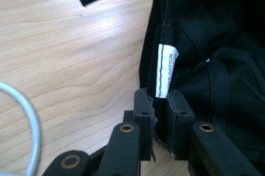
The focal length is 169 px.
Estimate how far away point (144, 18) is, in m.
0.215
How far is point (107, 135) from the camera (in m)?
0.129
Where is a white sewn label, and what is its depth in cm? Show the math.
Location: (165, 69)
Edge pixels: (163, 98), (169, 45)
Apparent size = √((169 - 163)² + (98 - 45)²) = 53 px
Physical size ≈ 2.8 cm
Distance = focal length · physical size / apparent size = 169 · 2.8 / 53 = 8.9 cm
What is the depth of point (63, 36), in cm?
17.7
